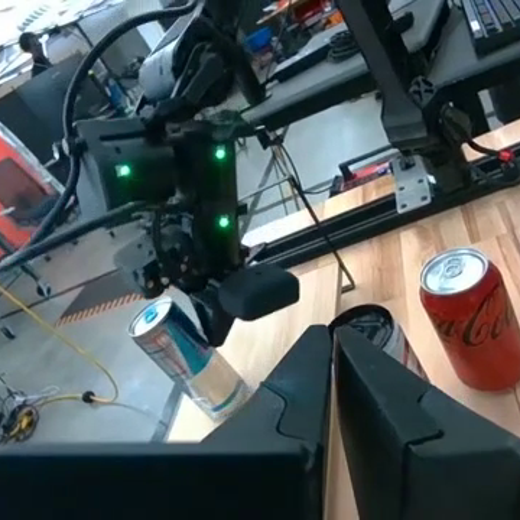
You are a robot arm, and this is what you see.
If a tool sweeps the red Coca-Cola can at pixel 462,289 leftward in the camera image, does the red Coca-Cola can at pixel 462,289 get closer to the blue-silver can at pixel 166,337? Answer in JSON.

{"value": "yes"}

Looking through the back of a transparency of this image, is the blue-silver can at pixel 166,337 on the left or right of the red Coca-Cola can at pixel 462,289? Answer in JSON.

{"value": "right"}

